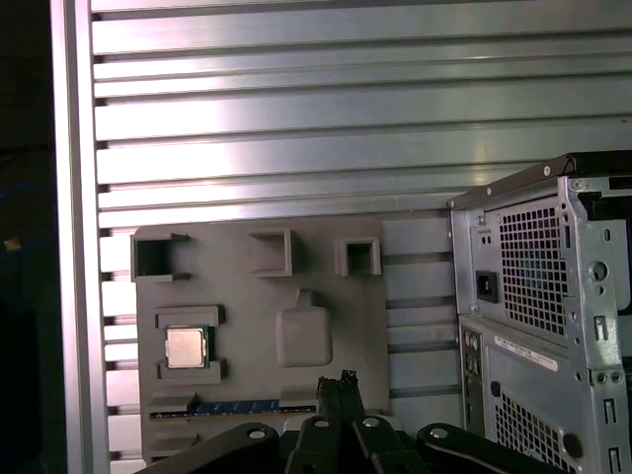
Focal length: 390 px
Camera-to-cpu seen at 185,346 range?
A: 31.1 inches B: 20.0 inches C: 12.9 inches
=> C
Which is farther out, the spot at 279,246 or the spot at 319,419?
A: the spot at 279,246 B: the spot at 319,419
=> A
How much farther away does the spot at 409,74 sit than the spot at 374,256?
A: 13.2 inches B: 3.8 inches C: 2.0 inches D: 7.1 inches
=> C
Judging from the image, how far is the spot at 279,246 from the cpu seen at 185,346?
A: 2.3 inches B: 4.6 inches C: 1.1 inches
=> B
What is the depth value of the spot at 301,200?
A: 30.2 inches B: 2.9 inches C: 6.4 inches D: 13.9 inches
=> D
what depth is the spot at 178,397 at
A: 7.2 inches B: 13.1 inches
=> B
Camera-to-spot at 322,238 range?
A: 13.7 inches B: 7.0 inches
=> A
